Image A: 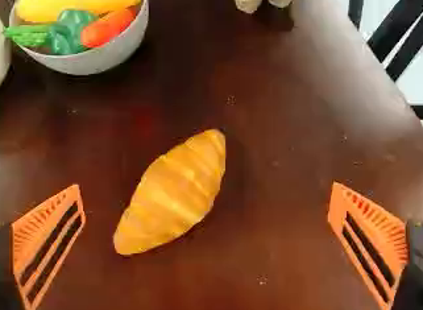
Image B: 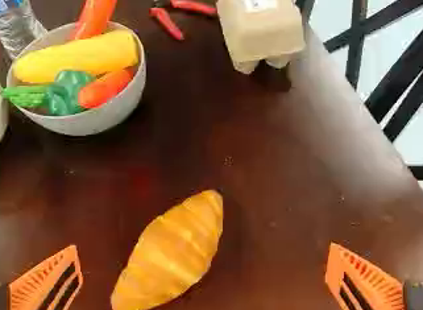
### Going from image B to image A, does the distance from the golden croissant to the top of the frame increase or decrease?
Decrease.

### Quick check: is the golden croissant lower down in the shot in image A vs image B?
No.

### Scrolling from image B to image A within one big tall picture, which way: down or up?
Down.

